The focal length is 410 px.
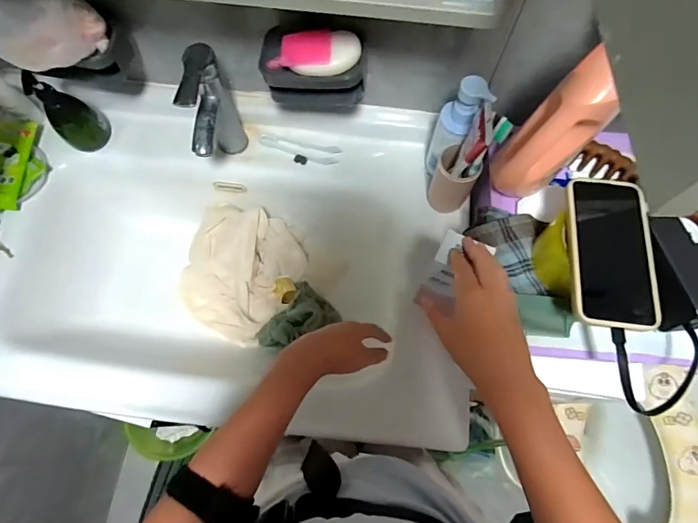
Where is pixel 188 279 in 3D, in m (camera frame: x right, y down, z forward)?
(-0.283, 0.032, 0.722)

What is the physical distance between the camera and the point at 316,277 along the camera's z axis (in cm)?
76.9

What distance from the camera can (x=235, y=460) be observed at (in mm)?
318

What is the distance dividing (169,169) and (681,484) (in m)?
1.20

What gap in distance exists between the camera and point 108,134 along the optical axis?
67.6 cm

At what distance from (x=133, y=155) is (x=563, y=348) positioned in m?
0.71

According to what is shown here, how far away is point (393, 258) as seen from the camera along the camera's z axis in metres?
0.64

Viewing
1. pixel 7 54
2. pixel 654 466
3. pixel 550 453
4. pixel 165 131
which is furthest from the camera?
pixel 654 466

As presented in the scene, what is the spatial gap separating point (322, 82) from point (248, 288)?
354mm

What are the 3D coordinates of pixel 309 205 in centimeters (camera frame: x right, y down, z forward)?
(-7.0, -9.9, 72.4)

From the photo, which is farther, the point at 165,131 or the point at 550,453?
the point at 165,131

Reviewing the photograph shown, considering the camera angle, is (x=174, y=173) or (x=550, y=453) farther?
(x=174, y=173)

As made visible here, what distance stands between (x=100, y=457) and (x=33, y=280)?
2.235ft

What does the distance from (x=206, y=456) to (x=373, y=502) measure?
159 mm

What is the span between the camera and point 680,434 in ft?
2.91

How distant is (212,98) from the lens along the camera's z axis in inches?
22.15

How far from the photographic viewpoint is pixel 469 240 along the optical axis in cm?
43.3

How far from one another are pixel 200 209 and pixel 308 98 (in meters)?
0.31

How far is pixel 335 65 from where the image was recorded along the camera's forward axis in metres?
0.49

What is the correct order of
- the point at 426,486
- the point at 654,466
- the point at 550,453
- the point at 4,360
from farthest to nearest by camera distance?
1. the point at 654,466
2. the point at 4,360
3. the point at 426,486
4. the point at 550,453

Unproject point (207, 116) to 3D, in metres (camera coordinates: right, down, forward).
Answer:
(-0.188, -0.194, 0.544)

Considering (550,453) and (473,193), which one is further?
(473,193)

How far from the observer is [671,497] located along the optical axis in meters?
0.86
